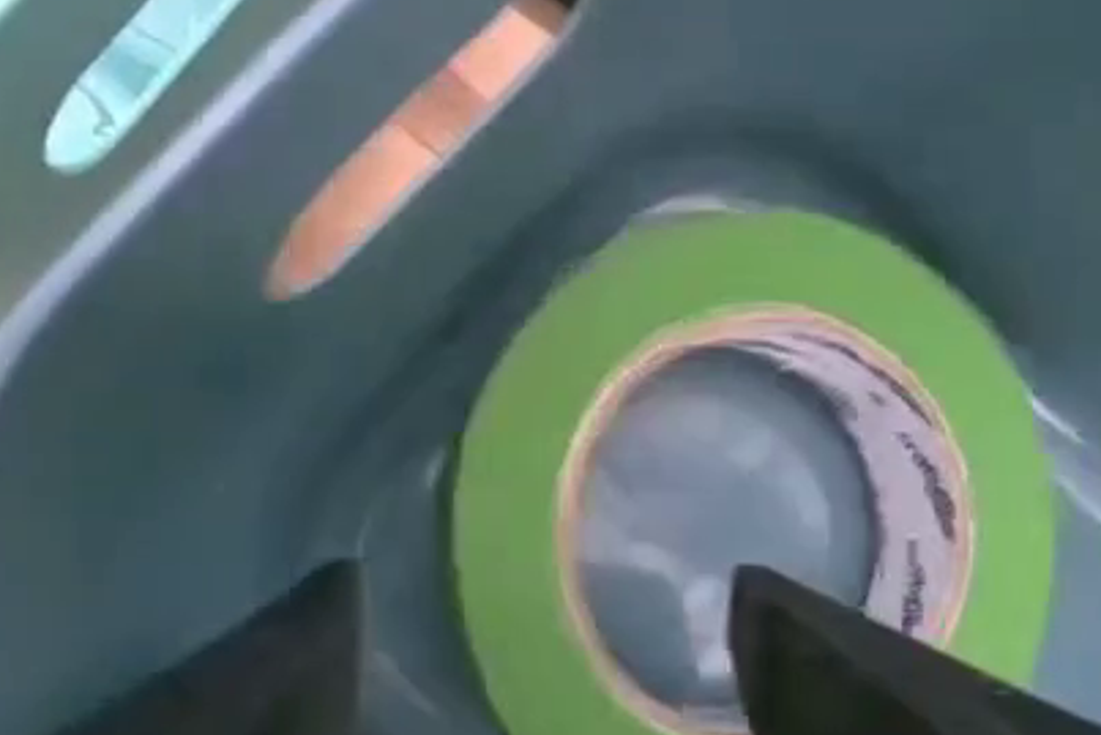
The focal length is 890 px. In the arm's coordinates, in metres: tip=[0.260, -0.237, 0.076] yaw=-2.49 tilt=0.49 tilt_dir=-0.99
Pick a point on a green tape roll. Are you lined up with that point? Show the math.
Green tape roll: pixel (520, 498)
Spot straight below the gripper: (513, 586)
Gap right in the picture: about 0.002 m
Gap up in the picture: about 0.015 m
Picture right, in the arm's axes = (cos(yaw), sin(yaw)) = (cos(-2.49), sin(-2.49)) = (-0.795, -0.606)
Picture up, in the arm's axes = (-sin(yaw), cos(yaw)) = (0.606, -0.795)
Move = gap right * picture right + gap up * picture up = 0.002 * (-0.795, -0.606) + 0.015 * (0.606, -0.795) = (0.007, -0.013) m
Target = tip + move = (0.260, -0.237) + (0.007, -0.013) = (0.267, -0.250) m
Distance to move = sqrt(0.007^2 + (-0.013)^2) = 0.015 m
Lined up (within 0.02 m)? 0.015 < 0.02, so yes
